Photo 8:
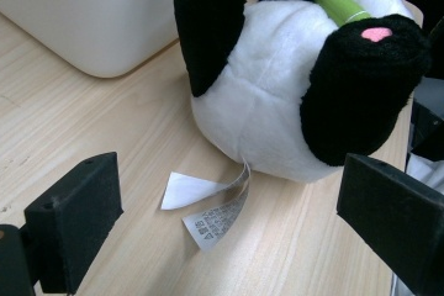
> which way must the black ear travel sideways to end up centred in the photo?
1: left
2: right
1
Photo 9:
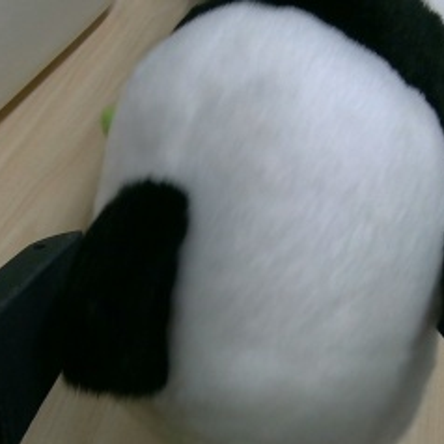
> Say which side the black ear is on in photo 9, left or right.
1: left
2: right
1
